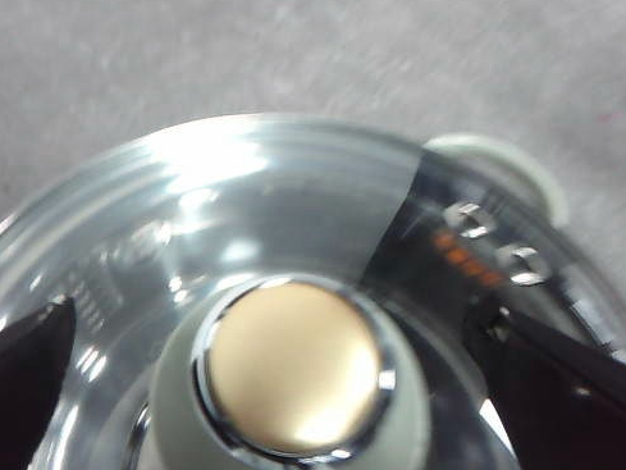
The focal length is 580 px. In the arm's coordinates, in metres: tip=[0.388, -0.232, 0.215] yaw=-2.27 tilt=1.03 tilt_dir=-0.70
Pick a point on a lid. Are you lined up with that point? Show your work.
Lid: at (196, 209)
Where the gripper would land, going straight down: (273, 329)
Error right in the picture ≈ -0.033 m
Error up in the picture ≈ 0.090 m
Picture right, in the arm's axes = (cos(yaw), sin(yaw)) = (cos(-2.27), sin(-2.27)) = (-0.644, -0.765)
Picture up, in the arm's axes = (-sin(yaw), cos(yaw)) = (0.765, -0.644)
Move = error right · picture right + error up · picture up = -0.033 · (-0.644, -0.765) + 0.090 · (0.765, -0.644) = (0.090, -0.033) m
Target = tip + move = (0.388, -0.232) + (0.090, -0.033) = (0.478, -0.265) m
Length of the move = √(0.090² + (-0.033)²) = 0.096 m
Lined up (within 0.02 m)? 0.096 ≥ 0.02, so no
